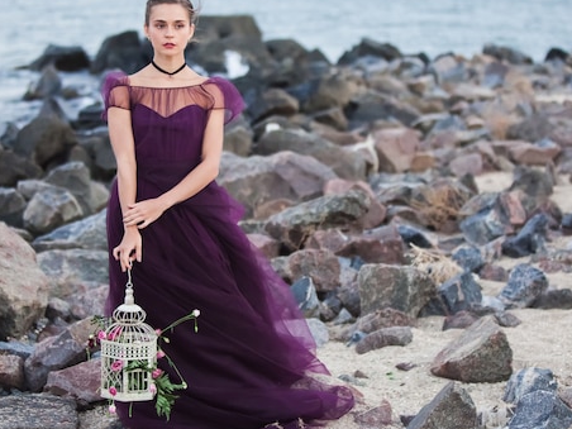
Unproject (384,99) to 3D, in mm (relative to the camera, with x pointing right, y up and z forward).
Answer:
(1835, 2157, 18967)

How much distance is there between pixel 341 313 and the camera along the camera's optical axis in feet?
23.4

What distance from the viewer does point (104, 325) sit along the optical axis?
4583 mm

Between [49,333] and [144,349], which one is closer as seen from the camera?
[144,349]

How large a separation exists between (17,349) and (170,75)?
2113mm

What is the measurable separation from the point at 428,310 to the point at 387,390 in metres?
1.67

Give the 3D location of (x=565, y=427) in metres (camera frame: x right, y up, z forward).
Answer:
(1.27, -0.97, 4.66)

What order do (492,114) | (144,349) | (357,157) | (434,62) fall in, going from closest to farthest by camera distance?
1. (144,349)
2. (357,157)
3. (492,114)
4. (434,62)

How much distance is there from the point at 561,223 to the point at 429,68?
18857mm

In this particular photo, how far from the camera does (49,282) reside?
7.50 metres

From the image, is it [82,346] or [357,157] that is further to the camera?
[357,157]

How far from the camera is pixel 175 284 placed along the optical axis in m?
4.75

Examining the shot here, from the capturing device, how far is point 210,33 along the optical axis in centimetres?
3547

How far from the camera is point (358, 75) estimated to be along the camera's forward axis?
25.9m

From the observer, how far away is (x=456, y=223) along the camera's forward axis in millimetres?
10022

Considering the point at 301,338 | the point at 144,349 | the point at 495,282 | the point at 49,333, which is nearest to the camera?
the point at 144,349

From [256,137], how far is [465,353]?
11.2 metres

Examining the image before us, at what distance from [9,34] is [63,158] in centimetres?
3547

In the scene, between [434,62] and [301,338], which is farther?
[434,62]

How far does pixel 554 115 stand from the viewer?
1669 cm

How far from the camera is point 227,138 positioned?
548 inches

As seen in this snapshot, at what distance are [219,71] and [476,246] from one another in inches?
854

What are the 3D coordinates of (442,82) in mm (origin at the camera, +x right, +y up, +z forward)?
(3855, 3249, 25051)
